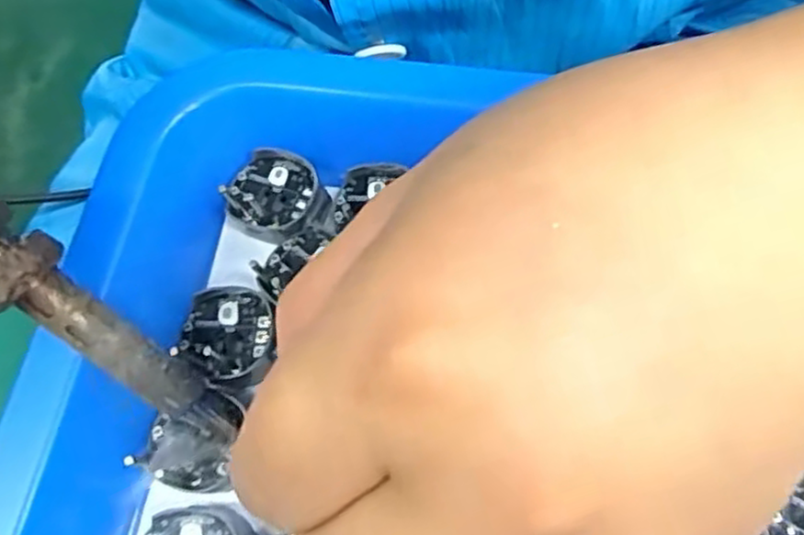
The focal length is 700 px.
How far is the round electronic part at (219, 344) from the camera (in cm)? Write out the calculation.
Opposite edges: (227, 286), (227, 388)
Physical span ≈ 2.8 cm
Apparent span = 388 − 286 = 102 px
Distance = focal length × physical span ÷ apparent span = 700 × 2.8 ÷ 102 = 19.2 cm
